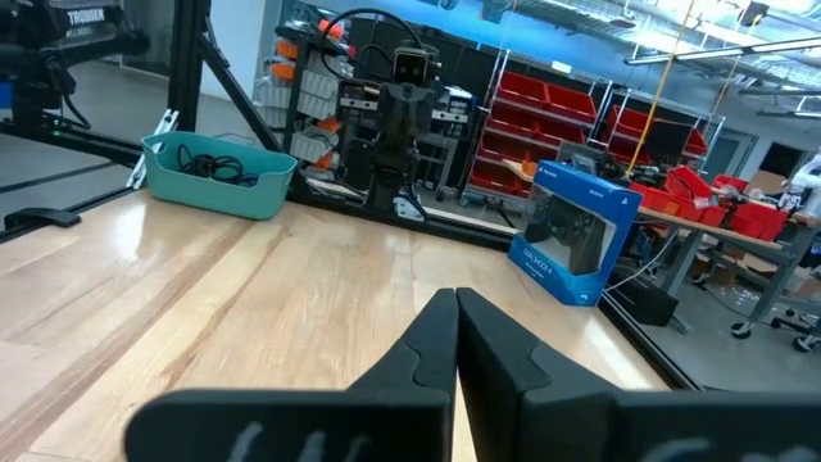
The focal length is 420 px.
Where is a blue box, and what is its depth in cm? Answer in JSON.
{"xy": [580, 213], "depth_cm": 59.5}
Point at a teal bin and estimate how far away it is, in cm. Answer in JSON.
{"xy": [252, 203], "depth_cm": 57.9}
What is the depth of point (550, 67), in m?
3.96
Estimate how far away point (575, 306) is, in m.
0.60
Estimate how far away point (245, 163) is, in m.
0.68
